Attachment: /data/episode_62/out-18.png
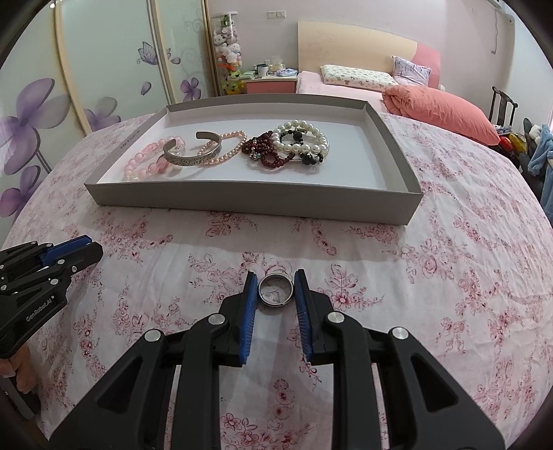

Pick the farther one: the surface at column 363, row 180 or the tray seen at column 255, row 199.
the surface at column 363, row 180
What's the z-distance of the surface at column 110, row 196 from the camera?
16.8 centimetres
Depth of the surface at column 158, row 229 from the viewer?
16.1 centimetres
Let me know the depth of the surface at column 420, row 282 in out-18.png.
11.9 centimetres
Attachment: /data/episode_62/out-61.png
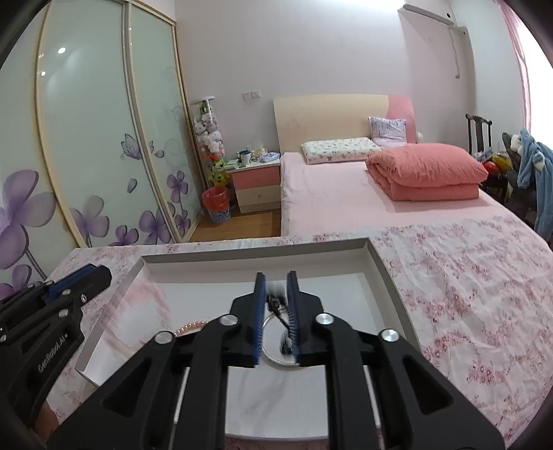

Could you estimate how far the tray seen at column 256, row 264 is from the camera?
26.5 centimetres
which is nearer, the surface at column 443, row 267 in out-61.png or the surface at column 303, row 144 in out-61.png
the surface at column 443, row 267 in out-61.png
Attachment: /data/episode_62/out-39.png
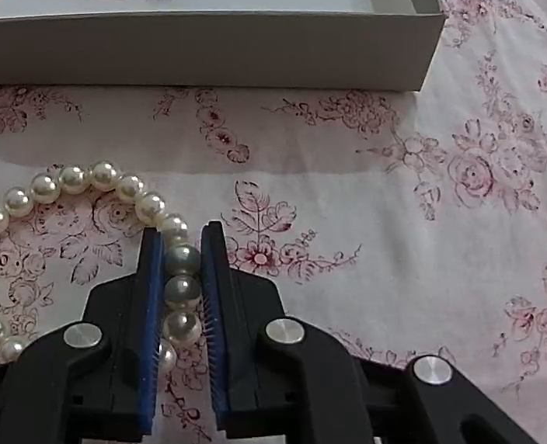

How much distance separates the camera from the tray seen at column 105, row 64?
14.3 centimetres
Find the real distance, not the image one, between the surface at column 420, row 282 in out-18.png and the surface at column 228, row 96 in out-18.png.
32.8 centimetres
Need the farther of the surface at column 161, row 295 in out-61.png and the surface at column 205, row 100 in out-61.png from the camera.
the surface at column 205, row 100 in out-61.png
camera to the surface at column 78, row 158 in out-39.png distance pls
14.2 centimetres
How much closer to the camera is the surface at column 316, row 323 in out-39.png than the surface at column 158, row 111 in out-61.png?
124.6 centimetres
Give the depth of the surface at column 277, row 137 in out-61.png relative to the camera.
201.4 centimetres
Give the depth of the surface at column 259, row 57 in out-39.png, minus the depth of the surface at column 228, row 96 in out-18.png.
-13.1 centimetres
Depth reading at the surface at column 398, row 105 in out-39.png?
16.1 centimetres
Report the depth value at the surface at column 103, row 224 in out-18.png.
16.8 centimetres
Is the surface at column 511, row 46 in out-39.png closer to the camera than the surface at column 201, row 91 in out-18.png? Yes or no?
yes
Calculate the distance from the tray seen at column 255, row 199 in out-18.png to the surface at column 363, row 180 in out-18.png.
10.4 centimetres
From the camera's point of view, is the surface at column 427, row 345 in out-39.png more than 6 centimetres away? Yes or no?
yes
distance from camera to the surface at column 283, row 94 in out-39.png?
16.0 centimetres
